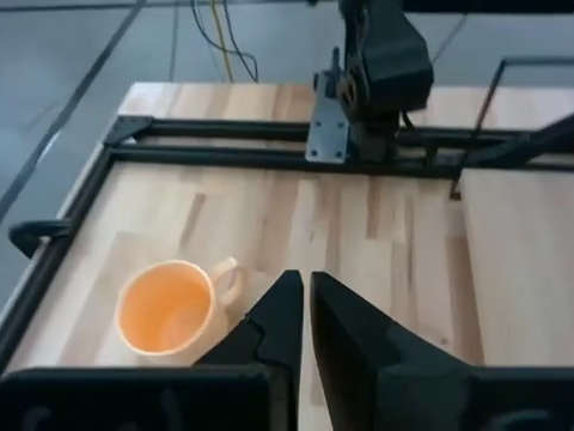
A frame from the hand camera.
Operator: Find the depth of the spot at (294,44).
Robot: 222.0 centimeters
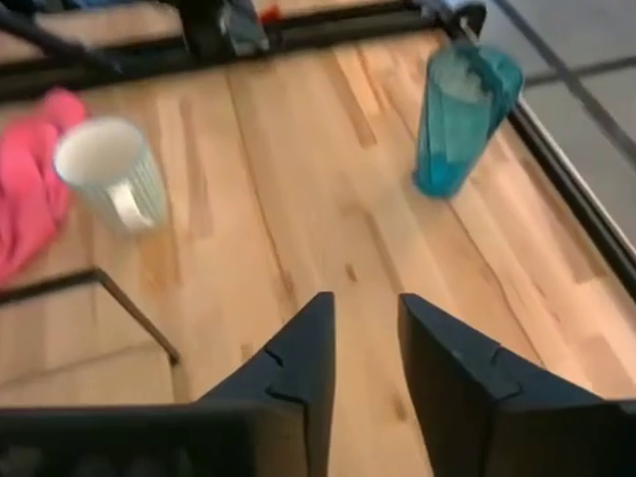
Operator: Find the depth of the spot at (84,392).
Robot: 36.0 centimeters
